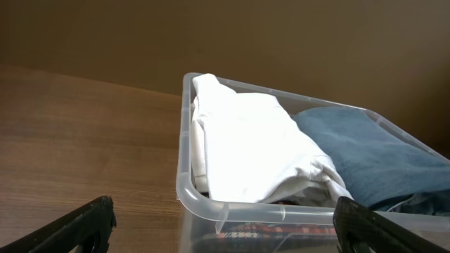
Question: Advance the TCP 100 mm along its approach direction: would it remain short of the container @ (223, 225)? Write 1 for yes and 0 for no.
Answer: 0

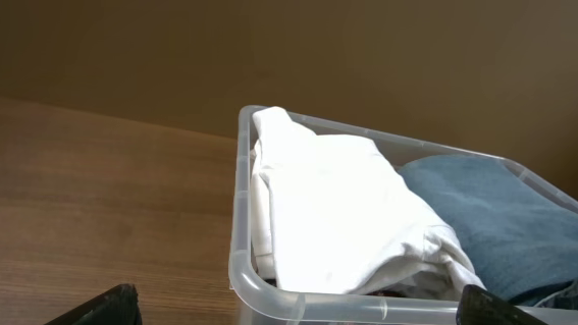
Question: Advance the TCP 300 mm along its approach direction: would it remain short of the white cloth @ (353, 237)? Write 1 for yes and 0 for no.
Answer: 0

